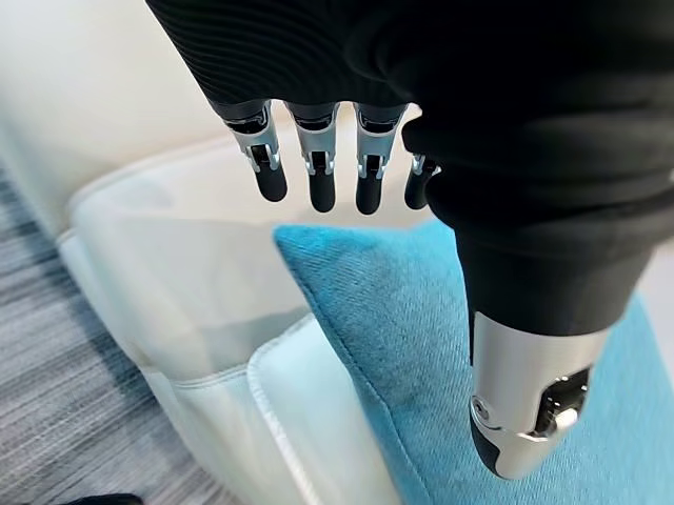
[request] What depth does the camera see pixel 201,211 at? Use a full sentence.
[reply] From the viewpoint of this photo, pixel 201,211 is 24.3 centimeters away.
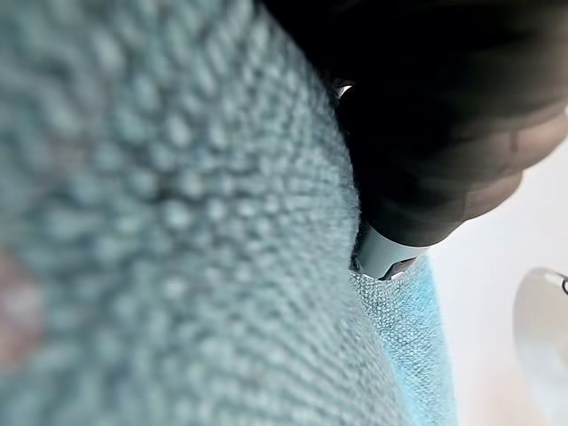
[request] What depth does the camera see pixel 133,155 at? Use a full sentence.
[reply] From the viewpoint of this photo, pixel 133,155 is 3.9 centimeters away.
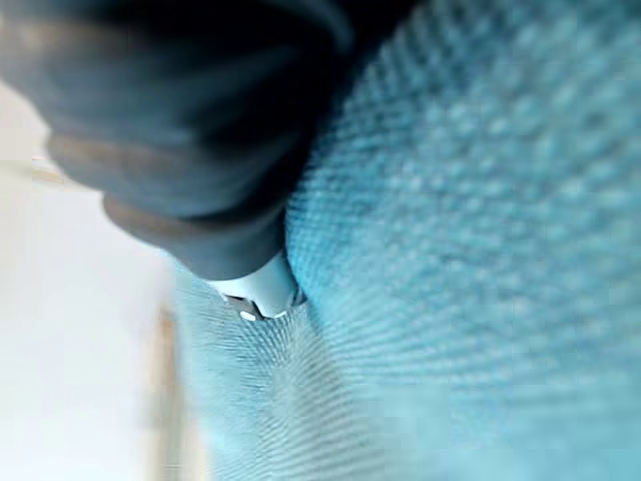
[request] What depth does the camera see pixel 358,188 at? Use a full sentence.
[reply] From the viewpoint of this photo, pixel 358,188 is 6.3 centimeters away.
